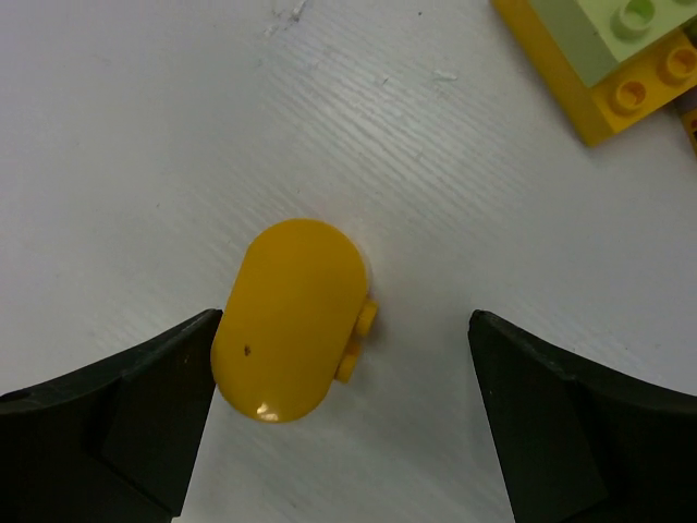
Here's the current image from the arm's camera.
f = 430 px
Operator: Tell me whether the orange-yellow rounded brick seen at column 290, row 318 is closer to the camera than the surface at column 323, row 157.
Robot: yes
Operator: which of the surface at column 325, row 304 and the surface at column 579, row 283 does the camera see from farther away
Robot: the surface at column 579, row 283
Operator: Range to the surface at column 484, row 319 (centimeters)?
Robot: 13.2 cm
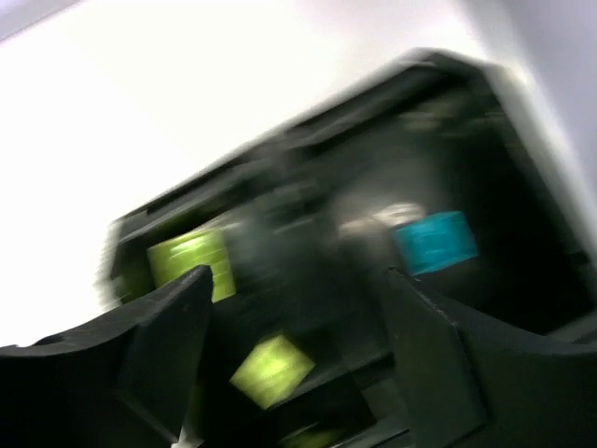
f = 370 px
Operator: Tell me whether the cyan brick seen at column 434, row 241 is closer to the camera than the black compartment tray seen at column 448, row 70.
Robot: no
Operator: which of the surface at column 495, row 234 and the surface at column 448, row 64 does the camera see from farther away
Robot: the surface at column 495, row 234
Operator: Range to the surface at column 376, row 77 (centimeters)?
Robot: 26.8 cm
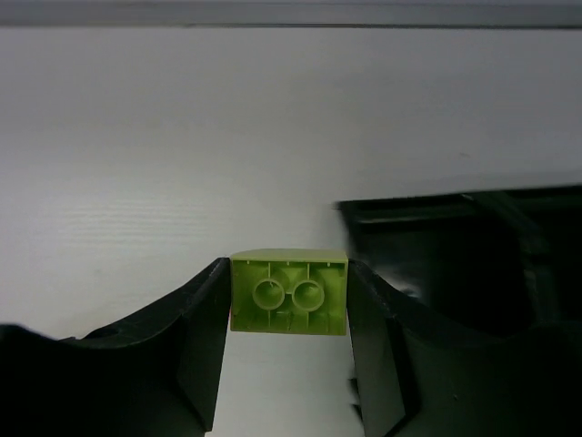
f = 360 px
Operator: Tell me whether the lime green lego seen at column 289, row 293 is closer to the camera than the surface at column 164, row 93.
Robot: yes
Operator: which of the surface at column 260, row 94 and the surface at column 411, row 328 does the camera see from farther away
Robot: the surface at column 260, row 94
Operator: Range to the surface at column 286, row 206 (centimeters)?
Robot: 30.6 cm
